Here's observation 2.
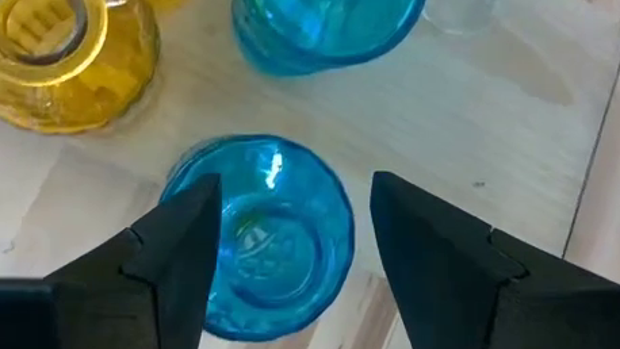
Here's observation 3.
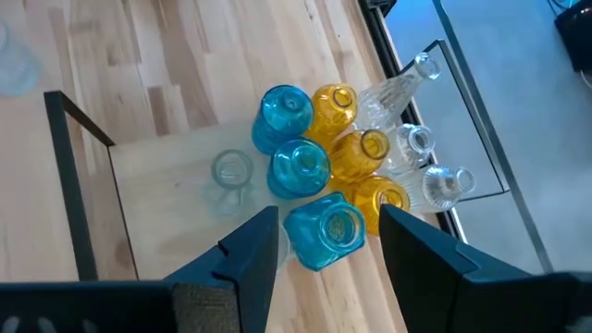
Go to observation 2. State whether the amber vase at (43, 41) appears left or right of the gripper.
Left, no doubt.

